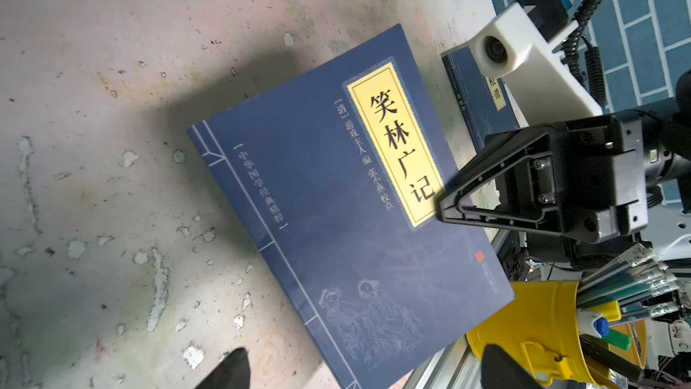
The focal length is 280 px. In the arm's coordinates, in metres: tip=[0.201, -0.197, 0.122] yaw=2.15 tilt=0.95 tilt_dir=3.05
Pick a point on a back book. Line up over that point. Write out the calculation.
Back book: pixel (329, 161)
Where the gripper would land: (243, 316)
Offset right in the picture ≈ 0.016 m
Offset up in the picture ≈ 0.083 m
Picture right, in the arm's axes = (cos(yaw), sin(yaw)) = (cos(2.15), sin(2.15)) = (-0.547, 0.837)
Picture up, in the arm's axes = (-sin(yaw), cos(yaw)) = (-0.837, -0.547)
Move = offset right × picture right + offset up × picture up = 0.016 × (-0.547, 0.837) + 0.083 × (-0.837, -0.547) = (-0.078, -0.032) m
Goal = tip + move = (0.201, -0.197) + (-0.078, -0.032) = (0.123, -0.229) m
Length of the move = √((-0.078)² + (-0.032)²) = 0.084 m
Already lined up (within 0.02 m)? 0.084 ≥ 0.02, so no
